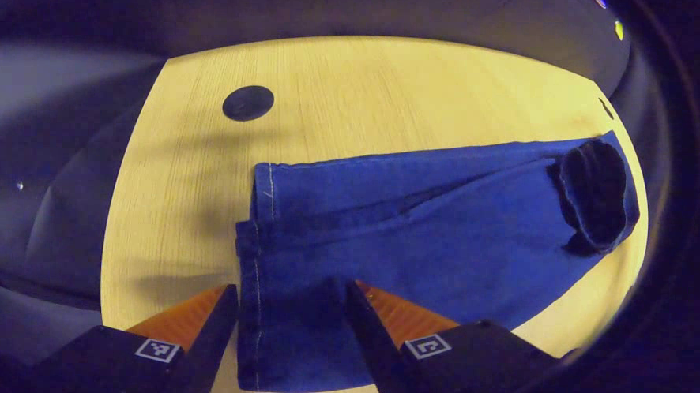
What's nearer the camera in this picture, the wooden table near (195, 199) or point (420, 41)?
the wooden table near (195, 199)
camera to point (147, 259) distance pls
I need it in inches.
around 6.2 in
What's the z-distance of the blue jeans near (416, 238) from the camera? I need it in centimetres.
around 19.3 cm
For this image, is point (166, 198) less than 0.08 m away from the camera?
no
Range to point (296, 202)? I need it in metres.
around 0.194 m
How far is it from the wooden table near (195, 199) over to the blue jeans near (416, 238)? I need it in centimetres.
around 18.7 cm
